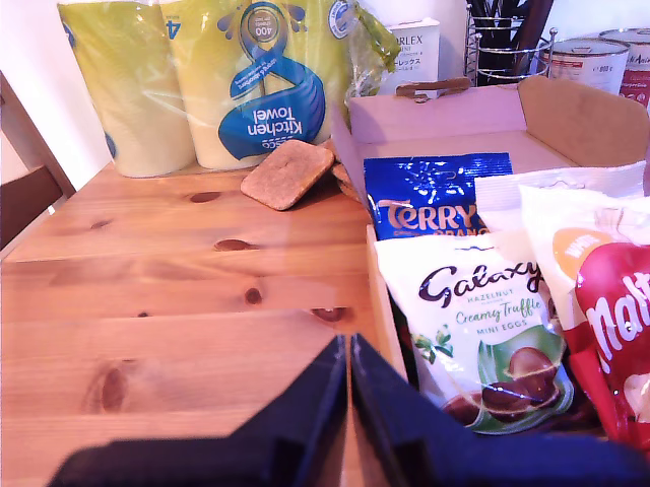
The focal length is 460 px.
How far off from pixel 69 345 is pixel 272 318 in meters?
0.153

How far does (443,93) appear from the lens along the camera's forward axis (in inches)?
21.90

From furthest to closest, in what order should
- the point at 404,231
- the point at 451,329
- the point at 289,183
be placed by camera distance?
the point at 289,183
the point at 404,231
the point at 451,329

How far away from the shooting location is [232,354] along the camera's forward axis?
326mm

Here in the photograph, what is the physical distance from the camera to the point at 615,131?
397mm

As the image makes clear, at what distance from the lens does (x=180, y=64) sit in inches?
20.93

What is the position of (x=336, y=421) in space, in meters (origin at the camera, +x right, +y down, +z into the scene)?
(0.001, 0.040, 0.107)

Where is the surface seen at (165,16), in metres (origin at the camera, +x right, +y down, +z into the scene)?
(-0.182, -0.254, 0.504)

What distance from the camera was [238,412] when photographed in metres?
0.281

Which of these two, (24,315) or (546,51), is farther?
(546,51)

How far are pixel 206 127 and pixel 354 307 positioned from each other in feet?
1.105

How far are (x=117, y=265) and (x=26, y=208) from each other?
22.1 cm

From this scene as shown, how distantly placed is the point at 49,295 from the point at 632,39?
0.725 meters

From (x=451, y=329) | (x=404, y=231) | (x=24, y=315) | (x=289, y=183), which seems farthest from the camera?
(x=289, y=183)

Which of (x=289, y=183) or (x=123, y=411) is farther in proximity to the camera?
(x=289, y=183)

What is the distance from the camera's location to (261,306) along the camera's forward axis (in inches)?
14.56

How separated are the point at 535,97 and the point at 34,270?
0.561 metres

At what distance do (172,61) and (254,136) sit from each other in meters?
0.123

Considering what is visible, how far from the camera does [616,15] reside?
0.608 metres

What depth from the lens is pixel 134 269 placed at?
1.433 feet

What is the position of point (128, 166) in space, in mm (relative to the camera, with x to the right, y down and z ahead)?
(-272, -110, 616)

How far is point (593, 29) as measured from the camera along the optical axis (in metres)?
0.618
